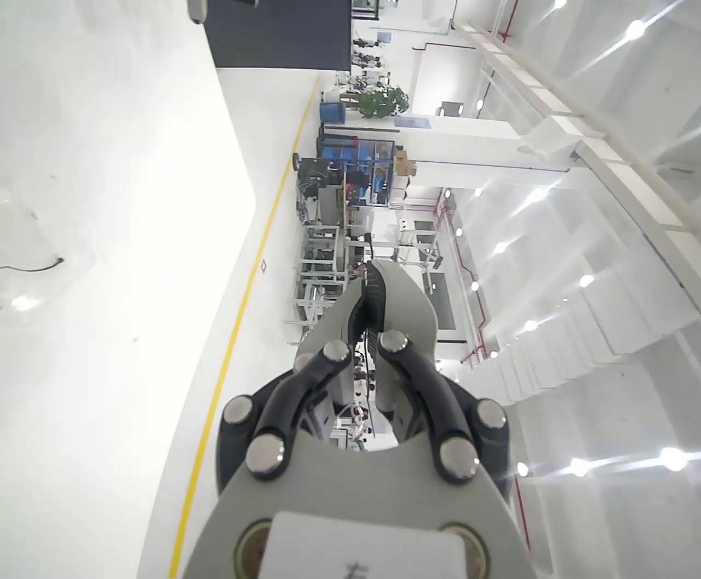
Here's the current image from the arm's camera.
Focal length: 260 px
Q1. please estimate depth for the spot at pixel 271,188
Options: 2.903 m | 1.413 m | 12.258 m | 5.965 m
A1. 2.903 m

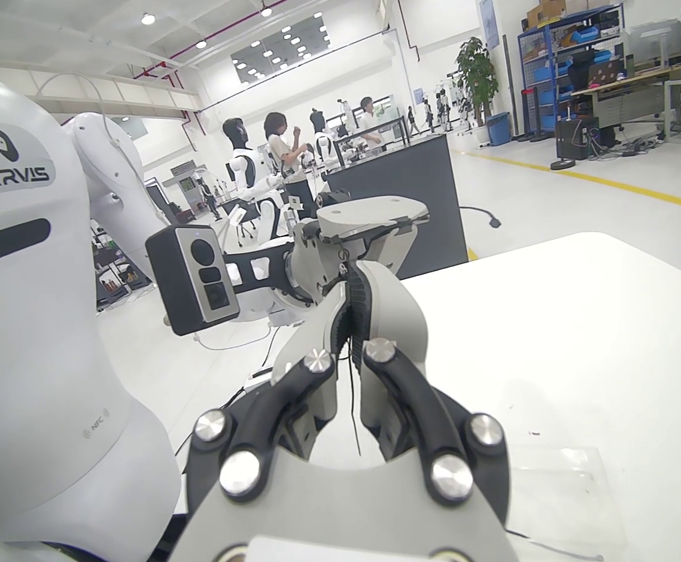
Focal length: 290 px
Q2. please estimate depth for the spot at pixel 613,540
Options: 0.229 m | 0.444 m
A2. 0.229 m

